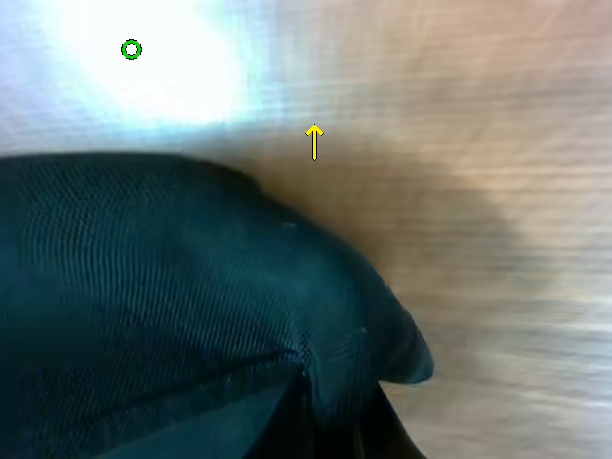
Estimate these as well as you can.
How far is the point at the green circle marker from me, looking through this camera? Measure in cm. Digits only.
10.1
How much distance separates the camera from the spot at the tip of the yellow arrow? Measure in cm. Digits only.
9.3
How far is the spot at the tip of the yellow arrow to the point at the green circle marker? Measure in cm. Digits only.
4.8
